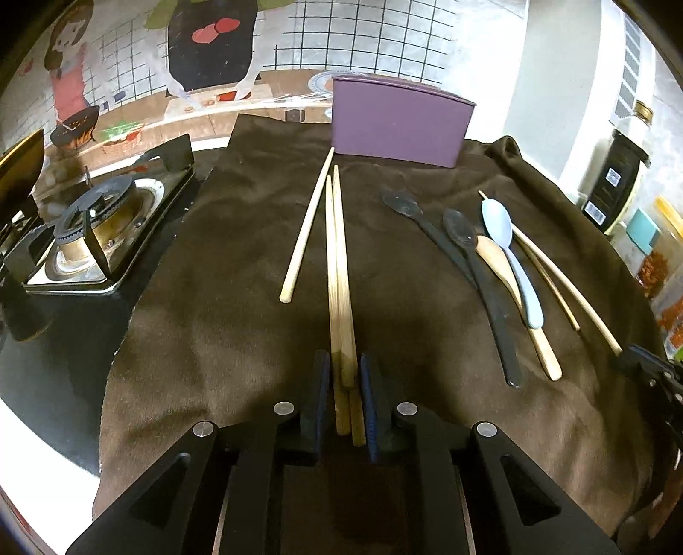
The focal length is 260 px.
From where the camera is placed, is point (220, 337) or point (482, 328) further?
point (482, 328)

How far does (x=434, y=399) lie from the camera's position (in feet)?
0.398

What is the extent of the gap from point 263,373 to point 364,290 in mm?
80

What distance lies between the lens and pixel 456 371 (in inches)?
5.21

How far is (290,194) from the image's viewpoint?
229mm

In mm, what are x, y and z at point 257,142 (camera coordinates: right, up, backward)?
(-113, 194, -297)

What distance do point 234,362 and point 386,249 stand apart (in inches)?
5.20

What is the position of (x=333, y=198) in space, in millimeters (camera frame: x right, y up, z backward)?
(-9, 82, -228)

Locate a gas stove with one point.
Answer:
(97,226)

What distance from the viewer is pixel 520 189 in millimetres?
308

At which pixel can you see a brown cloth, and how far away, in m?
[238,308], 0.146 m

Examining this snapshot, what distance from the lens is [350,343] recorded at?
13.9cm

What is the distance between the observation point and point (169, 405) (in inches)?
3.88

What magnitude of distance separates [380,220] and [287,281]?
0.337 feet

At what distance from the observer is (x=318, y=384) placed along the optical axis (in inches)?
3.53

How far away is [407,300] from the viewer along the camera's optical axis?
0.537ft

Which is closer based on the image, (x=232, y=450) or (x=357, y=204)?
(x=232, y=450)

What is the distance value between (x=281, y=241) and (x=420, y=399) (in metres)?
0.141

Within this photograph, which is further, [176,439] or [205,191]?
[205,191]

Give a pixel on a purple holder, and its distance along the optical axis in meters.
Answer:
(397,120), 0.269 meters
